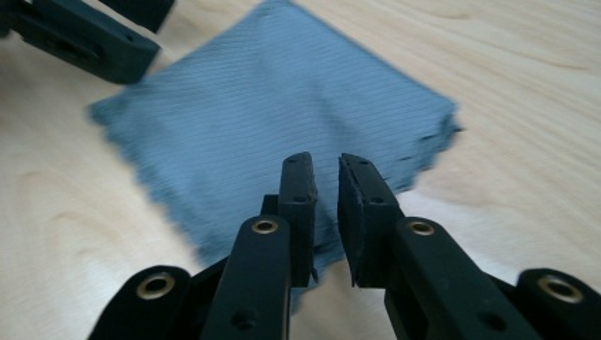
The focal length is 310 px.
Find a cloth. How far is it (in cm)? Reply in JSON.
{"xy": [268, 106], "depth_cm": 14.8}
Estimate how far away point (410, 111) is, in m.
0.146
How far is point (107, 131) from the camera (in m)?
0.147
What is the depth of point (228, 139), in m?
0.139
